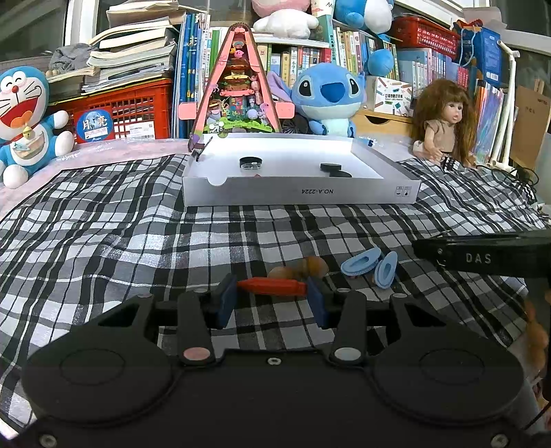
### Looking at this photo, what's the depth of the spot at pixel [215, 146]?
44.8 cm

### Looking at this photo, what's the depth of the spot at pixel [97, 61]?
38.0 cm

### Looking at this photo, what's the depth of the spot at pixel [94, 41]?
34.6 cm

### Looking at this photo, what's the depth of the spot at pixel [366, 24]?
51.4 cm

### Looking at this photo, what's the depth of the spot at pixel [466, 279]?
19.5 cm

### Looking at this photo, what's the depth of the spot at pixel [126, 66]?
40.9 cm

